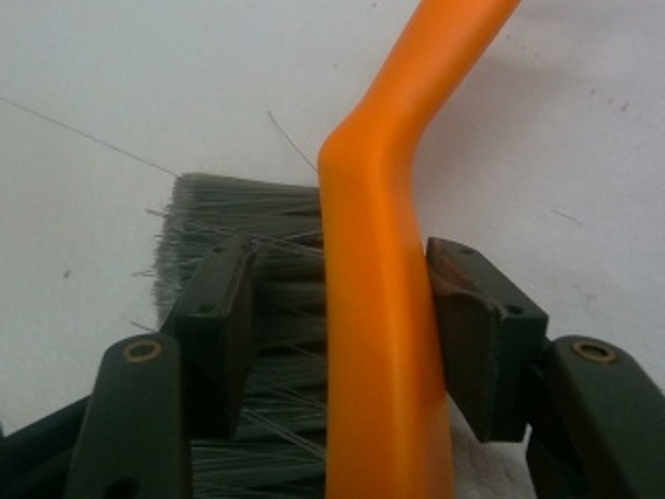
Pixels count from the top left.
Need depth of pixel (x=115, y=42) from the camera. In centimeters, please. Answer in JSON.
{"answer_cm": 19.0}

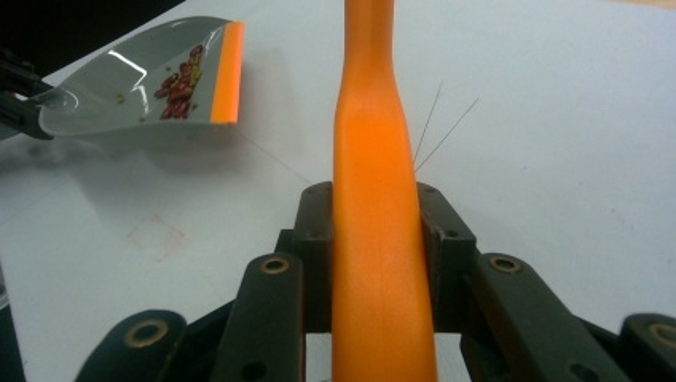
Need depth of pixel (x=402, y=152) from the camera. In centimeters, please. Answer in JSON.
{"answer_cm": 9.6}

